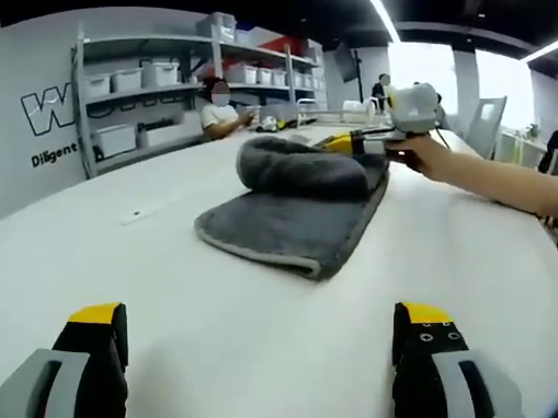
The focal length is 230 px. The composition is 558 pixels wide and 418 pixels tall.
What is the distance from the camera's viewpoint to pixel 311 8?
122.42 inches

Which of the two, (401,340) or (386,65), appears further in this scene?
(386,65)

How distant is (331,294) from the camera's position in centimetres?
15.6

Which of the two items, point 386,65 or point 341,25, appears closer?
point 341,25

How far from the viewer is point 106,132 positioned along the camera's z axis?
1.57m

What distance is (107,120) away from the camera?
1829 millimetres

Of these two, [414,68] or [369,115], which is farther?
[414,68]

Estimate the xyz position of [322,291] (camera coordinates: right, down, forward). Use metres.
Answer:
(0.033, 0.060, 0.160)

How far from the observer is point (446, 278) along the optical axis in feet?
0.49

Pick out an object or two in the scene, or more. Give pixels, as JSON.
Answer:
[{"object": "grey plush folded towel", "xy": [298, 211]}]

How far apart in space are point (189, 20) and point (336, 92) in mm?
4246

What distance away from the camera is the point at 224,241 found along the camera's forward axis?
216mm

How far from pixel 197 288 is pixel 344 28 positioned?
603.2 cm

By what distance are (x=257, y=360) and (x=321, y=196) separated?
0.714 ft

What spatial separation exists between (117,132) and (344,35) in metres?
5.58

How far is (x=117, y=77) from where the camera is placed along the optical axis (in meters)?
1.44

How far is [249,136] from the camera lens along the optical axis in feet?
3.92

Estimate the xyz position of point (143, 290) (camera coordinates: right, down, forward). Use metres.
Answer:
(-0.113, 0.070, 0.163)
